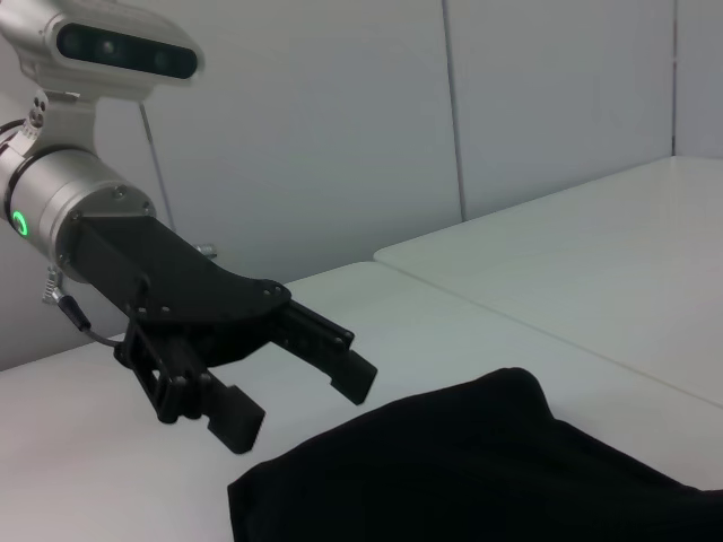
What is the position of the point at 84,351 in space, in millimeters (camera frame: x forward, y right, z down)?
(701, -288, 80)

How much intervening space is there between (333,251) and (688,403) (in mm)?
509

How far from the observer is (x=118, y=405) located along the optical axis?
22.61 inches

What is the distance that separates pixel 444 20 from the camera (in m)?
0.859

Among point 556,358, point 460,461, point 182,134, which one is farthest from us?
point 182,134

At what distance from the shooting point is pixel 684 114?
3.469 ft

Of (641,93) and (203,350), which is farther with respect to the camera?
(641,93)

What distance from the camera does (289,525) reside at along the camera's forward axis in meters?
0.382

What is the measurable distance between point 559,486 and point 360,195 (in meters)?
0.555

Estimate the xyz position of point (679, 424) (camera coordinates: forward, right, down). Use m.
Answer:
(0.444, 0.200, 0.097)

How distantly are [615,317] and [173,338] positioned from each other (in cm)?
41.7

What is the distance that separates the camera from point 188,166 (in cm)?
76.4

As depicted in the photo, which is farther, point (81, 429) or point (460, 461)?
point (81, 429)

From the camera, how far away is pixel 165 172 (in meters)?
0.755

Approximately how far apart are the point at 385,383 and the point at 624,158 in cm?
69.3

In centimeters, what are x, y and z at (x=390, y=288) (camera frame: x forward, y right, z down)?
(74.4, 2.4, 1.7)

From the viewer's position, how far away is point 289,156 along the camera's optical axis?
816 mm

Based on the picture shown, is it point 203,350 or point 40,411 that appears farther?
point 40,411

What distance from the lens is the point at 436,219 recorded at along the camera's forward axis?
3.110 ft

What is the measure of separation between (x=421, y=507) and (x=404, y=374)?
0.180 metres

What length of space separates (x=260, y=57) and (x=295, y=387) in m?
0.398

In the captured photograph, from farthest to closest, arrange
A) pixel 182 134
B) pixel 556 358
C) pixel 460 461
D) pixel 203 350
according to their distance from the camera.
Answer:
pixel 182 134 → pixel 556 358 → pixel 460 461 → pixel 203 350

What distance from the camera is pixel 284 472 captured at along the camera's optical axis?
16.43 inches
